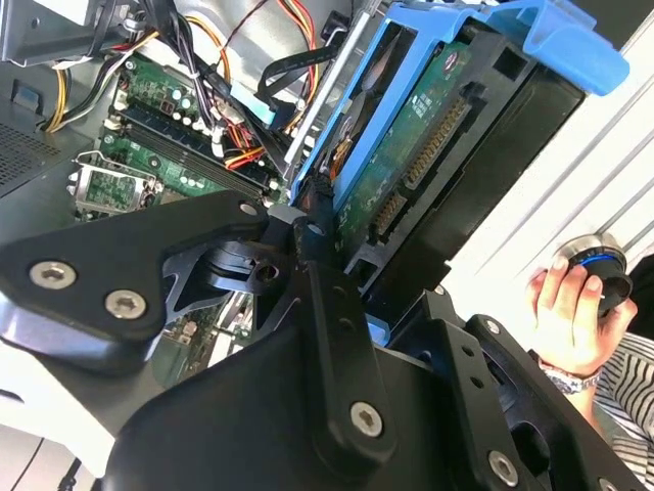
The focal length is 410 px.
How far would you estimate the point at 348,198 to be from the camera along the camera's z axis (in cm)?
14.5

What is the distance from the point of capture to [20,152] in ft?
1.03

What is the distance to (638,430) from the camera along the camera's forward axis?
2.117 ft

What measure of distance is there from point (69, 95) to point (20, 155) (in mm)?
75

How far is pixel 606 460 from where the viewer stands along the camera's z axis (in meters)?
0.08

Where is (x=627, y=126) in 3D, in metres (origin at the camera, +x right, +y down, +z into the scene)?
(0.276, -0.107, 0.365)

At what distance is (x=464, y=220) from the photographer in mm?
109

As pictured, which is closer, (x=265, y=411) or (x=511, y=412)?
(x=265, y=411)

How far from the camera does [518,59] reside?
3.59 inches

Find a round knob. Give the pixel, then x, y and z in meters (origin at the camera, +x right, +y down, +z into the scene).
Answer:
(598, 268), at (0.271, 0.025, 0.398)

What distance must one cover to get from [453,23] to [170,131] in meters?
0.28

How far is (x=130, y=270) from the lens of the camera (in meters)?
0.07

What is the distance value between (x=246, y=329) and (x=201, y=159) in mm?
216

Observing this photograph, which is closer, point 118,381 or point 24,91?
point 118,381

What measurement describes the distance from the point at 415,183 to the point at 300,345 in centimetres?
5.6

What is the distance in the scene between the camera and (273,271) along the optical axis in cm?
10.8

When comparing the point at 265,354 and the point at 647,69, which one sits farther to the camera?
the point at 647,69

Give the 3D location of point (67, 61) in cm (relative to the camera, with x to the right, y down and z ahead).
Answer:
(-16.2, -11.5, 25.3)
